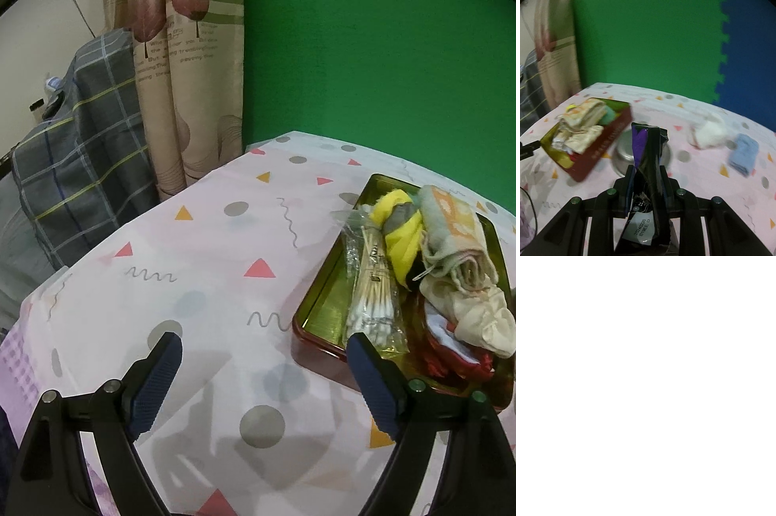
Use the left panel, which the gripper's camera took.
Looking at the pink patterned cloth at 202,254 and the curtain at 190,99, the one further back is the curtain.
The distance from the camera to pixel 259,252 exceeds that to pixel 213,355 by 7.2 centimeters.
The yellow cloth at 399,234 lies at a distance from the pink patterned cloth at 202,254 of about 18.7 centimeters.
Looking through the camera, pixel 335,407 is about 13.9 centimeters away.
